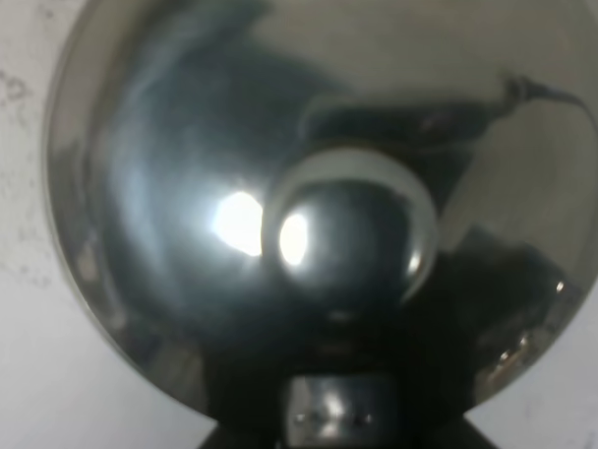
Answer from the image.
[INFO] distance from camera to point (49, 366): 20.7 cm
[INFO] viewer distance to point (13, 84): 18.2 cm
[INFO] camera depth of point (572, 410): 21.6 cm
[INFO] distance from camera to point (109, 409): 21.1 cm
[INFO] point (55, 384) range from camera: 20.8 cm
[INFO] point (27, 328) camera depth: 20.3 cm
